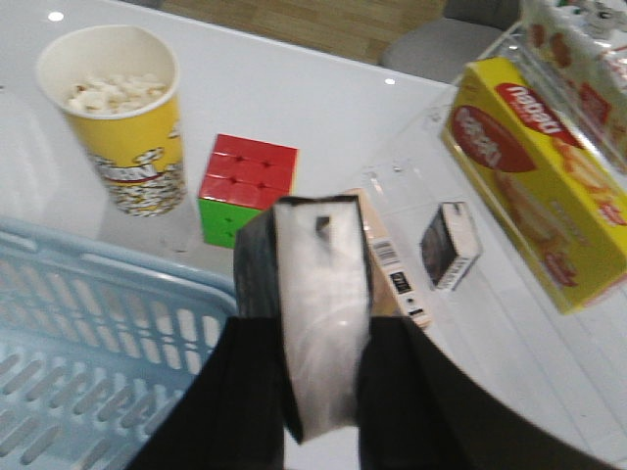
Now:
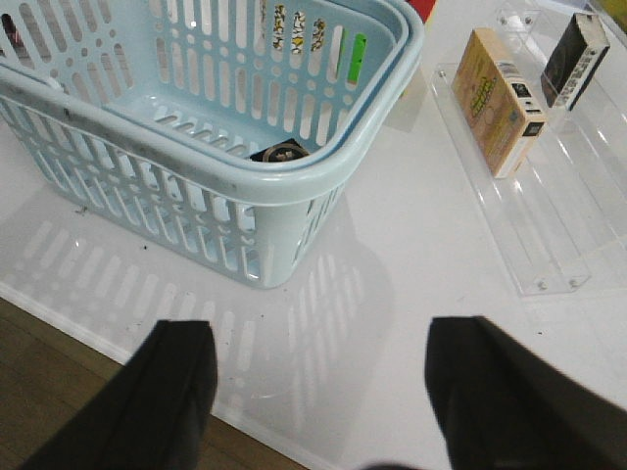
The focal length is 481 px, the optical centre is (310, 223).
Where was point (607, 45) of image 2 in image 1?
[480, 251]
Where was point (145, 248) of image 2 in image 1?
out of view
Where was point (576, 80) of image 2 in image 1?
[454, 274]
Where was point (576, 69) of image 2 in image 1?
[451, 268]
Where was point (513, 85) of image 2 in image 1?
[392, 276]
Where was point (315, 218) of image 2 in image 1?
out of view
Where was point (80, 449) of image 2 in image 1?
on the gripper
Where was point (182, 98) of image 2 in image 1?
[22, 332]
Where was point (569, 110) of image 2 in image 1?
[453, 290]
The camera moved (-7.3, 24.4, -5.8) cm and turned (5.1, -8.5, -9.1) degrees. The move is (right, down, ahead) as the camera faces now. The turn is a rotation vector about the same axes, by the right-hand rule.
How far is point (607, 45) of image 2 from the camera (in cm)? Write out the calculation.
Match in image 1: (480, 251)
Lens distortion: small
Without the rotation = (480, 251) rotated by (-5.1, 8.5, 9.1) degrees = (557, 332)
Parallax in y = 332 - 45 = 287 px
Pixels from centre = 332 - 223 = 109 px
Depth = (focal length * move down - pixels from centre * move ahead) / parallax = (481 * 24.4 - 109 * (-5.8)) / 287 = (11736.4 - (-632.2)) / 287 = 12368.6 / 287 = 43.1 cm
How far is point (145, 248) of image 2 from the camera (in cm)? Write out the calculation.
Match in image 1: out of view, so can't triangulate
Depth ≈ 43.8 cm
